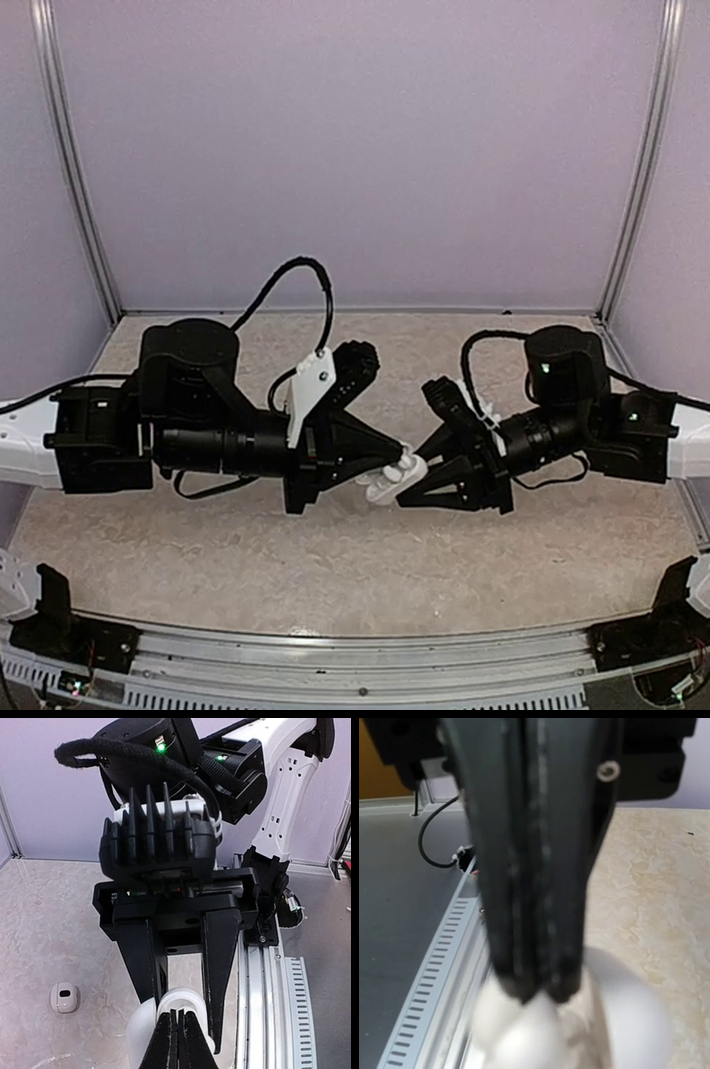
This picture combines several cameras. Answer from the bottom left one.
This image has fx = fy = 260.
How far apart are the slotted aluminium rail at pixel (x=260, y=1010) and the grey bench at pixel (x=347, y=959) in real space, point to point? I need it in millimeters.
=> 223 millimeters
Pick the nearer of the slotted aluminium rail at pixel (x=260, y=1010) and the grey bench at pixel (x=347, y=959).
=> the slotted aluminium rail
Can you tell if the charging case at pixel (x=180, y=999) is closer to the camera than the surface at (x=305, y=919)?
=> yes
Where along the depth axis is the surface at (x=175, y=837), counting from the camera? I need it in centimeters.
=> 6.8 centimeters
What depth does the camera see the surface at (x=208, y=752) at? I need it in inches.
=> 8.5 inches
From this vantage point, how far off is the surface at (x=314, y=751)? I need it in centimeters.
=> 31.3 centimeters
